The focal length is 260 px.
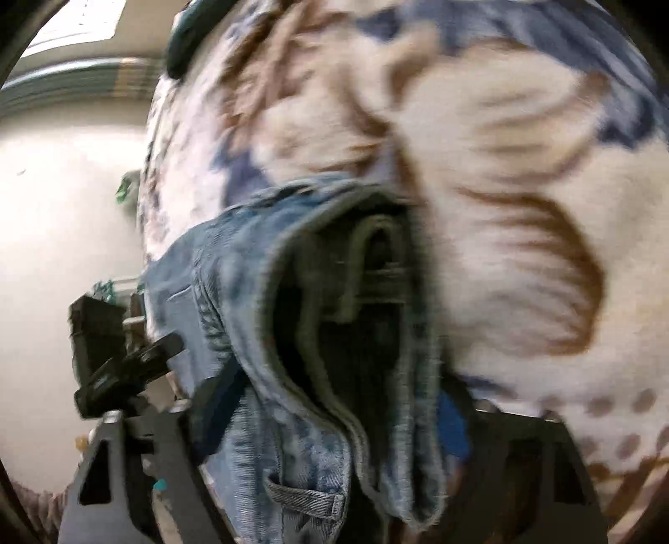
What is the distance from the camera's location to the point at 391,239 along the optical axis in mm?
77

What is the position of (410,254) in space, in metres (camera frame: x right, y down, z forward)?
(0.025, -0.009, 0.078)

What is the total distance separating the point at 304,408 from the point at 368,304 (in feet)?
0.134

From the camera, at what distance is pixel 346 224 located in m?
0.075

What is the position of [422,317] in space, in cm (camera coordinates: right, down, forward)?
(2.9, 1.1, 7.9)

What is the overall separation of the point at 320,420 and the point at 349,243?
0.198ft

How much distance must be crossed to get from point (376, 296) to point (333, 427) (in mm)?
49

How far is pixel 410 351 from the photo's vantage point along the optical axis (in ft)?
0.262

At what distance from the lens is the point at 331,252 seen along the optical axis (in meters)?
0.075

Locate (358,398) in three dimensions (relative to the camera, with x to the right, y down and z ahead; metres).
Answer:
(0.010, 0.040, 0.084)

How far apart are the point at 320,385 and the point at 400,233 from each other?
0.180 ft

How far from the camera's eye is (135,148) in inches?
52.75

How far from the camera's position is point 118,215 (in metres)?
1.270

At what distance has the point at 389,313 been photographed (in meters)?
0.080

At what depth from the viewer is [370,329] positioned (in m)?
0.083

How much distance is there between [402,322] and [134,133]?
2335 mm

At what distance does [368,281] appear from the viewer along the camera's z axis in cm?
7.9
